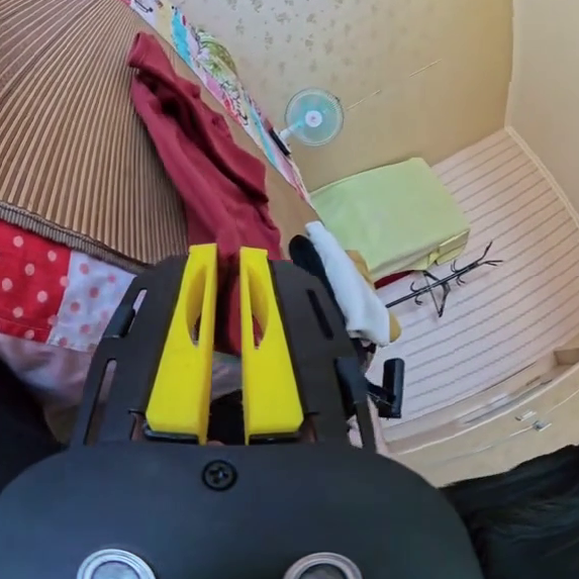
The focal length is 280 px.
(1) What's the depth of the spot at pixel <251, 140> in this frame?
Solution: Approximately 1147 millimeters.
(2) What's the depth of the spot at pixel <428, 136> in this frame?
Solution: Approximately 2594 millimeters.
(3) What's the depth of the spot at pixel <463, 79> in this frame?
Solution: Approximately 1955 millimeters.
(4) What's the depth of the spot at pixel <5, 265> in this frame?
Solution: Approximately 143 millimeters.
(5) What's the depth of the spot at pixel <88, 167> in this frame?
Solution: Approximately 247 millimeters.
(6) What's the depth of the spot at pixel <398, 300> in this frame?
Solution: Approximately 2905 millimeters.
